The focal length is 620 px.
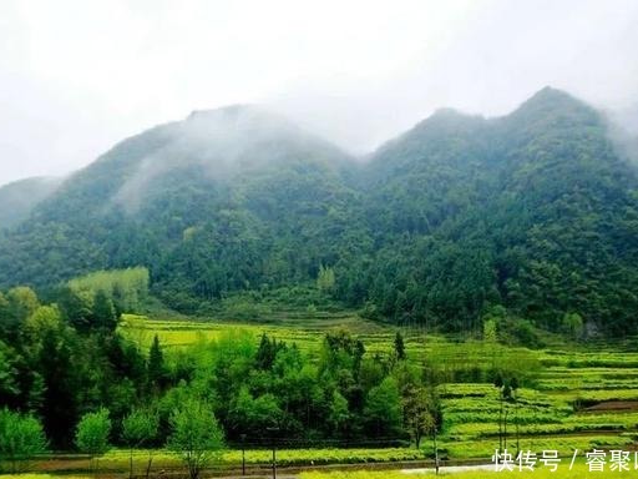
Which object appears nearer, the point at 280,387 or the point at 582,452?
the point at 582,452

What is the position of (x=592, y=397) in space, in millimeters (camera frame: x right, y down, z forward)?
(33773, 19553, 78490)

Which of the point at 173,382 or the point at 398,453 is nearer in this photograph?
the point at 398,453

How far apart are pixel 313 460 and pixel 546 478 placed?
2517 centimetres

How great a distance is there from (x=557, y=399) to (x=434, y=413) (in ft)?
60.9

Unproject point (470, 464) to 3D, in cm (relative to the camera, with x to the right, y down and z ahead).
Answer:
(1336, 1994, 5558)

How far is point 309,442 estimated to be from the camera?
66.5 m

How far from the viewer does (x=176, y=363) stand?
7805 cm

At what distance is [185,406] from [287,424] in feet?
45.7

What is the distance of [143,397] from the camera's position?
232 feet

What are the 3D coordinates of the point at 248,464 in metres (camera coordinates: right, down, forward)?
(-6.26, 19.98, 54.71)

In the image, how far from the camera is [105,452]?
57417mm

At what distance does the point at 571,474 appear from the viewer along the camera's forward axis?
37.6m

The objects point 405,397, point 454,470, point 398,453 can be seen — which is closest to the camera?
point 454,470

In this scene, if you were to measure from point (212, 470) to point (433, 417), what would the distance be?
26.5 m

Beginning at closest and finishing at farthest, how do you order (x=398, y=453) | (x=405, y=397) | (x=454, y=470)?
1. (x=454, y=470)
2. (x=398, y=453)
3. (x=405, y=397)

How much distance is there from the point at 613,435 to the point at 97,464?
49.8 metres

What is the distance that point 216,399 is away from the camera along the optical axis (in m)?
68.7

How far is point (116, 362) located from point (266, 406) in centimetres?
2167

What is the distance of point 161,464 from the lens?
54411 millimetres

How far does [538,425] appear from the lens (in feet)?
226

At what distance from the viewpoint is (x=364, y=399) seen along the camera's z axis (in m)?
71.4

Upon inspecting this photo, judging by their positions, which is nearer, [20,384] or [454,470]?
[454,470]
